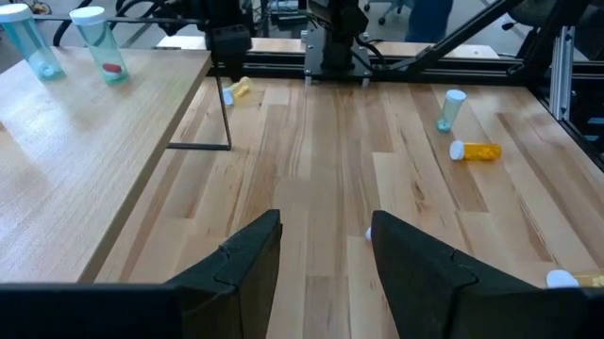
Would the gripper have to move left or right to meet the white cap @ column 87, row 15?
left
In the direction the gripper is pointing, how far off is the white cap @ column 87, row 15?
182 mm
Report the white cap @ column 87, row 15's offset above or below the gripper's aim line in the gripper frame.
up by 92 mm
